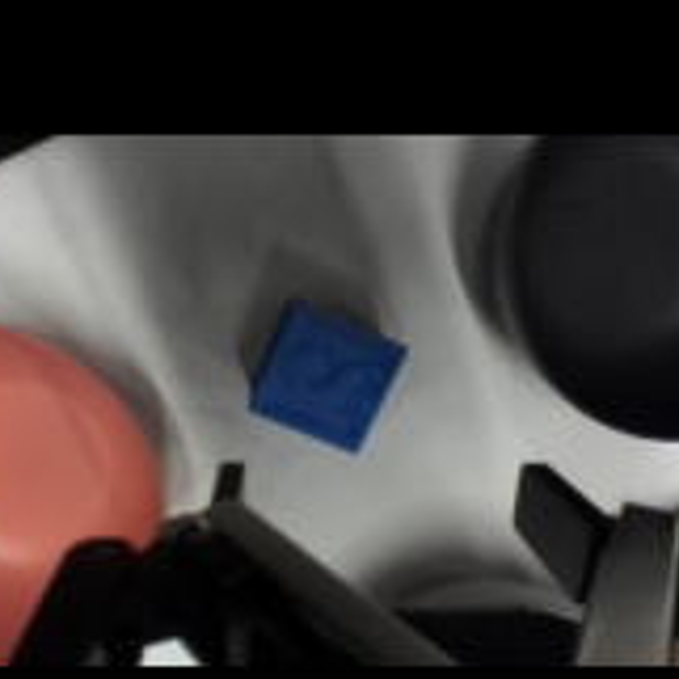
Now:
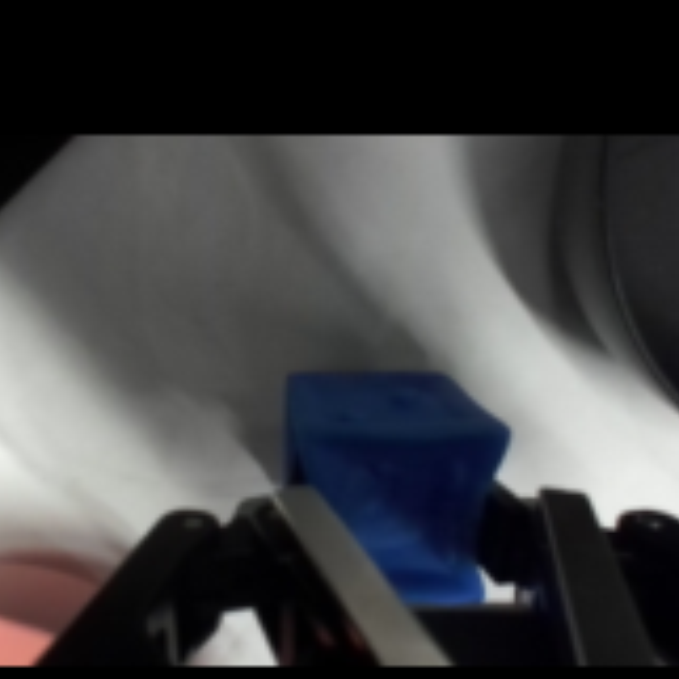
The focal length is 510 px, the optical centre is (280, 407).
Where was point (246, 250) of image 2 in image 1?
[292, 188]
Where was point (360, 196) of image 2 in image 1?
[378, 177]
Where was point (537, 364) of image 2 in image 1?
[459, 331]
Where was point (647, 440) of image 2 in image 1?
[515, 407]
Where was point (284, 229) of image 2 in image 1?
[322, 183]
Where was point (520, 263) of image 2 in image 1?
[467, 258]
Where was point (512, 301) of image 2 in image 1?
[455, 282]
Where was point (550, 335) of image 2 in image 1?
[473, 313]
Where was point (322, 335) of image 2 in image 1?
[325, 263]
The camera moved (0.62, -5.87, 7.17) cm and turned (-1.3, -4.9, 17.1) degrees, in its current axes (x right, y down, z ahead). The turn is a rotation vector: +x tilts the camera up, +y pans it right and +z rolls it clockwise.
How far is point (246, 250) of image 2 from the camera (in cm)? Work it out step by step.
Match in image 1: (292, 188)
Lens distortion: small
With the camera's turn undone = (292, 188) rotated by (1.3, 4.9, -17.1) degrees = (268, 174)
Disparity in y = 174 - 250 = -76 px
Pixels from centre = 174 - 407 = -233 px
Depth = (focal length * move down - pixels from centre * move ahead) / disparity = (510 * (-5.87) - (-233) * 7.17) / (-76) = (-2993.7 - (-1670.61)) / (-76) = -1323.09 / (-76) = 17.4 cm
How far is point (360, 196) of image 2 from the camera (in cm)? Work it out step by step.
Match in image 1: (378, 177)
Lens distortion: small
With the camera's turn undone = (378, 177) rotated by (1.3, 4.9, -17.1) degrees = (348, 134)
Disparity in y = 134 - 196 = -62 px
Pixels from centre = 134 - 407 = -273 px
Depth = (focal length * move down - pixels from centre * move ahead) / disparity = (510 * (-5.87) - (-273) * 7.17) / (-62) = (-2993.7 - (-1957.41)) / (-62) = -1036.29 / (-62) = 16.7 cm
